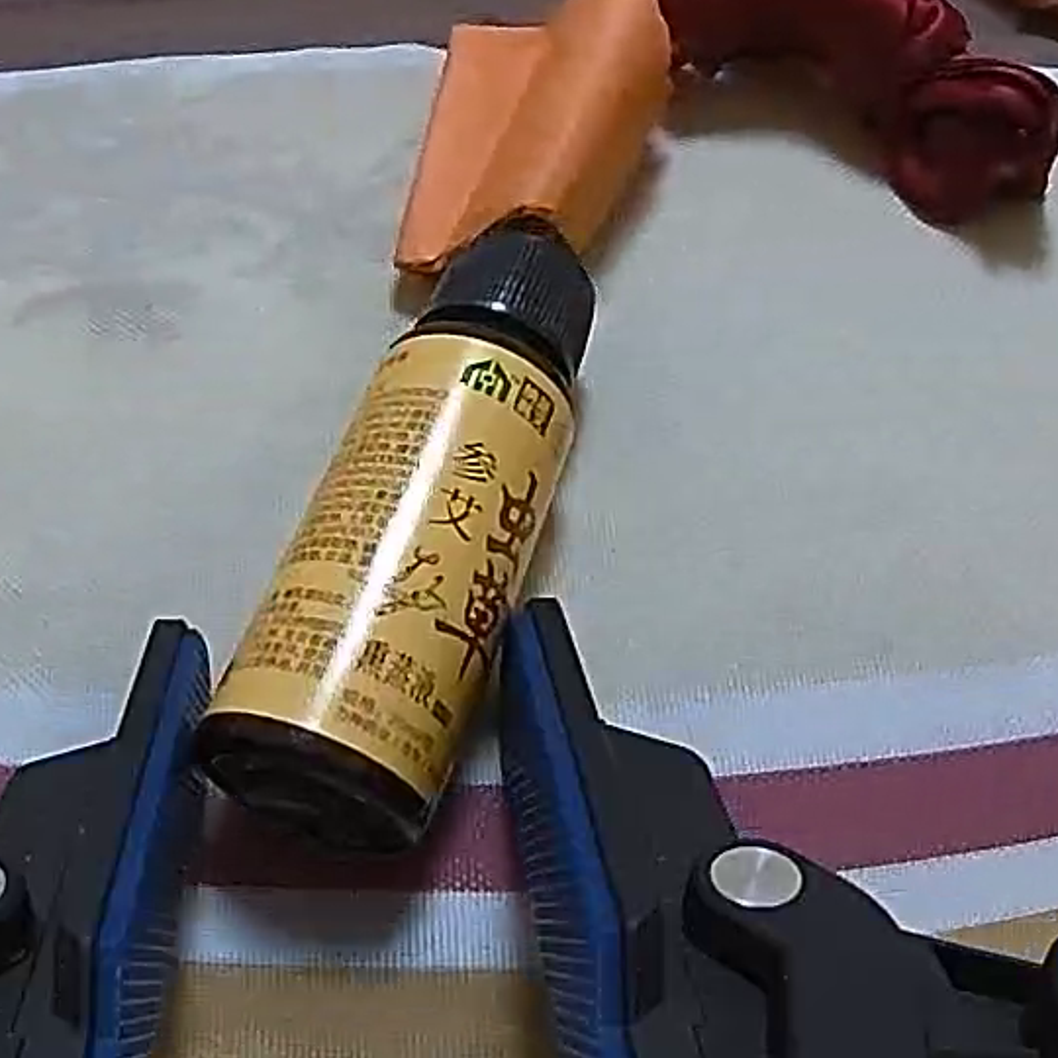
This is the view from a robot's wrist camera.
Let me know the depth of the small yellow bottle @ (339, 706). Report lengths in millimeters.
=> 100
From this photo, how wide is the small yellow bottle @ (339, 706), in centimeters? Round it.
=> 2
